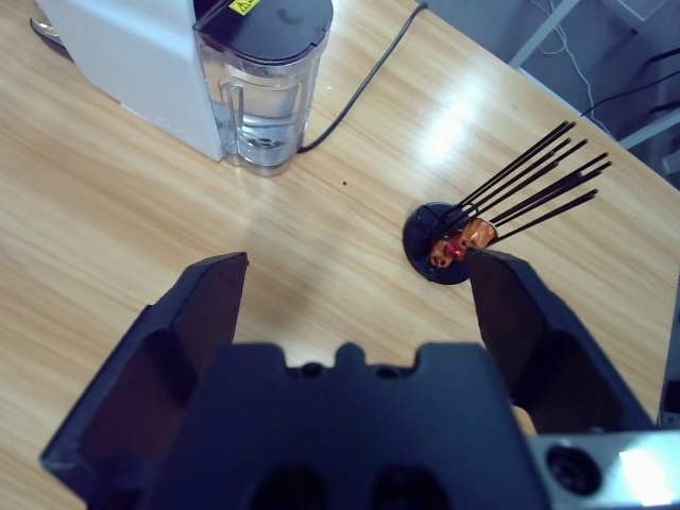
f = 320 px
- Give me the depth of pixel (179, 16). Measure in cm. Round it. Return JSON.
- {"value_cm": 20}
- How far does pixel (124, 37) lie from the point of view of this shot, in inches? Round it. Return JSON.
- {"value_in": 9}
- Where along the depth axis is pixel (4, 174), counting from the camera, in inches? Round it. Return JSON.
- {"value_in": 12}
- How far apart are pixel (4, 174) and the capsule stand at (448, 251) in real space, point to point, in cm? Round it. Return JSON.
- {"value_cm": 46}
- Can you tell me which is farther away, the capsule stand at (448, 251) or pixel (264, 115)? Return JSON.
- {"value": "capsule stand at (448, 251)"}
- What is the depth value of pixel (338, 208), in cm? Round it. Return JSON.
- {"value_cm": 39}
